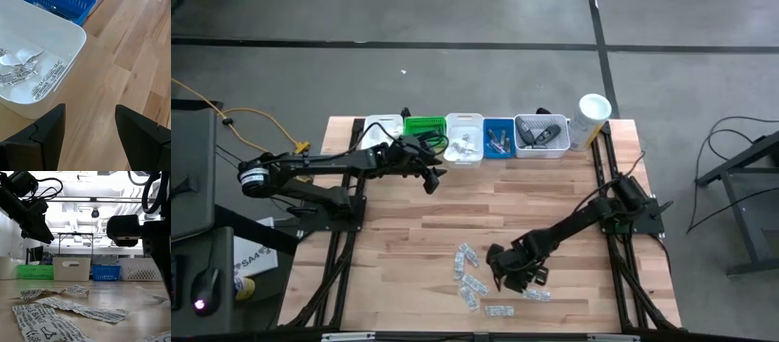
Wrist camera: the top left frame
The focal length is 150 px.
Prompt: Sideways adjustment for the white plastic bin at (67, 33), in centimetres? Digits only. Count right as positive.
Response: -2.6

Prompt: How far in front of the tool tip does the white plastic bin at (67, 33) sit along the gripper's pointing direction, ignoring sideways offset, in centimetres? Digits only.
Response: 14.9

